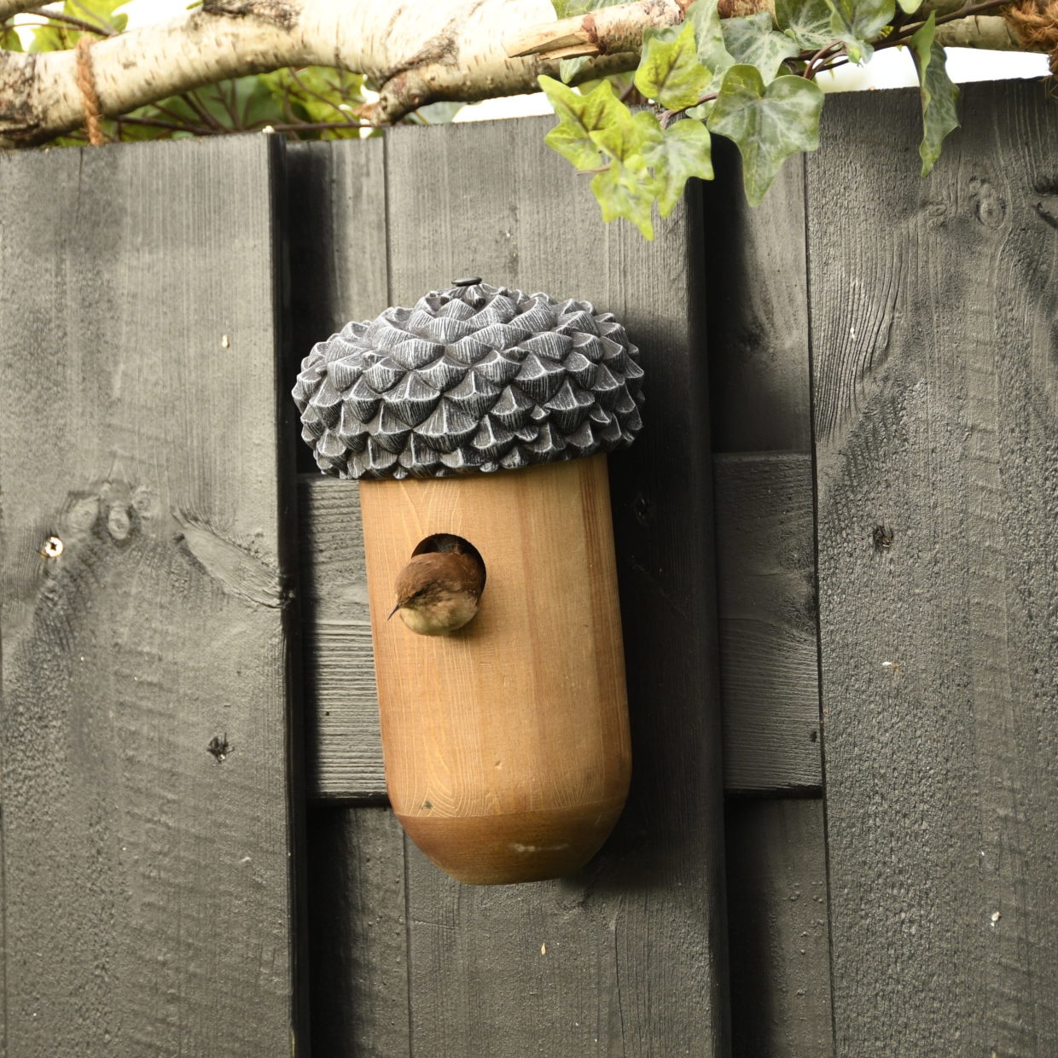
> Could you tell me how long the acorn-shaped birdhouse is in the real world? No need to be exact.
10 inches
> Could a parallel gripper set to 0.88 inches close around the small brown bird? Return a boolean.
false
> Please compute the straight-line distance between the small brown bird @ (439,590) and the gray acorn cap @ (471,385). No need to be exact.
3 inches
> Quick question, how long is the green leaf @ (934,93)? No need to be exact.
3 inches
